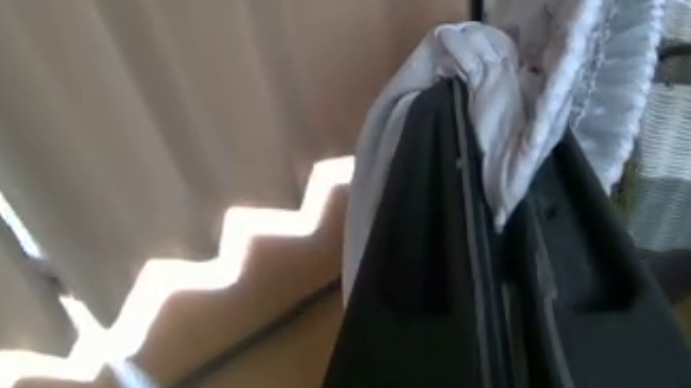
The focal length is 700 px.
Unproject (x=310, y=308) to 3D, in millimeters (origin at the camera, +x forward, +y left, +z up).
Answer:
(1193, 55, -184)

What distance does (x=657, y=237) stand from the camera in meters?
0.924

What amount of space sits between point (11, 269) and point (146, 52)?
0.358 meters

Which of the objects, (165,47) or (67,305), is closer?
(165,47)

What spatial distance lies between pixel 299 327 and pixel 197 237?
0.225 m

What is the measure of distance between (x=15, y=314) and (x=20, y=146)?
0.959 feet

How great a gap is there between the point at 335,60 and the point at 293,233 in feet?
1.103

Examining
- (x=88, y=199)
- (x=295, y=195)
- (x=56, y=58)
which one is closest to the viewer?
(x=56, y=58)

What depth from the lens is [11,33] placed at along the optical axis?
85.4 cm

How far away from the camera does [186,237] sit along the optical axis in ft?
3.929

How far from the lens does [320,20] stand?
1070 millimetres

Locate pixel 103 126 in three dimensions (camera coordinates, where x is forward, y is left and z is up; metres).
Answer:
(0.980, 0.322, 0.094)

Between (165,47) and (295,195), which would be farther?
(295,195)

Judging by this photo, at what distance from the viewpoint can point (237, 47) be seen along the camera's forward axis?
996mm

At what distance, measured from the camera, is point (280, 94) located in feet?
3.624

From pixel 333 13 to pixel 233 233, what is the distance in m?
0.435

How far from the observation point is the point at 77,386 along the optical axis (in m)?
1.164

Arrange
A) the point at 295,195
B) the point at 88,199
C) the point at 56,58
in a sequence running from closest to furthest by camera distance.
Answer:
the point at 56,58, the point at 88,199, the point at 295,195

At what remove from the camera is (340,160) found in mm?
1295

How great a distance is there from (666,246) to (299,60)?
0.605 metres

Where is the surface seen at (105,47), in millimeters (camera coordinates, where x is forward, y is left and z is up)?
(890, 293, 183)

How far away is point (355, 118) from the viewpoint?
4.105 feet
